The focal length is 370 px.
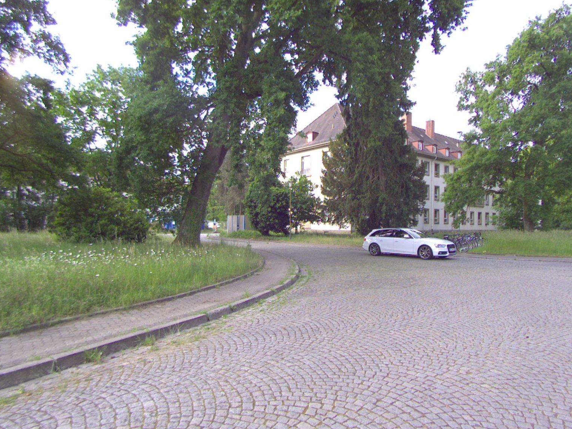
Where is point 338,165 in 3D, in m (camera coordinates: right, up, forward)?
(4.85, 4.37, 35.18)

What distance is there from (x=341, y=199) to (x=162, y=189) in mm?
17851

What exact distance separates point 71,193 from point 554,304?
921 inches

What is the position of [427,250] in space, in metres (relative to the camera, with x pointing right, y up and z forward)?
(6.56, -1.62, 17.46)

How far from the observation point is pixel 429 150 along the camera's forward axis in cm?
5983

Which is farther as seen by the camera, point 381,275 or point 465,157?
point 465,157

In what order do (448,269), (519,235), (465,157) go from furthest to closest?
(465,157) > (519,235) > (448,269)

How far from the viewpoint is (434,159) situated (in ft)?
193

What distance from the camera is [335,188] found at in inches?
1337

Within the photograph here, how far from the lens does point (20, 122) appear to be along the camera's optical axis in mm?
17450

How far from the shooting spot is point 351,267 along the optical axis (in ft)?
43.4

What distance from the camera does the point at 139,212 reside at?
2019cm

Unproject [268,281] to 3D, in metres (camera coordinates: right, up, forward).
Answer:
(-0.48, -1.71, 9.81)

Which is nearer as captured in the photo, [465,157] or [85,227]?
[85,227]

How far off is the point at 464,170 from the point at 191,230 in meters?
32.9

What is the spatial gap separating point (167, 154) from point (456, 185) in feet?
105

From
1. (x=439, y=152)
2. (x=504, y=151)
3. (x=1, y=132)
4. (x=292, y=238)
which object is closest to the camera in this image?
(x=1, y=132)

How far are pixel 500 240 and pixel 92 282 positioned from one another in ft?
74.0

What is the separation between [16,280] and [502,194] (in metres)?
45.9

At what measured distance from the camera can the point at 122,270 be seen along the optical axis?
7648mm

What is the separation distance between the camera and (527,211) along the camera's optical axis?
3748cm

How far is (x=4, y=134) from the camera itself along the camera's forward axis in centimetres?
1829

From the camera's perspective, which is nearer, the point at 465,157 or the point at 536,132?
the point at 536,132
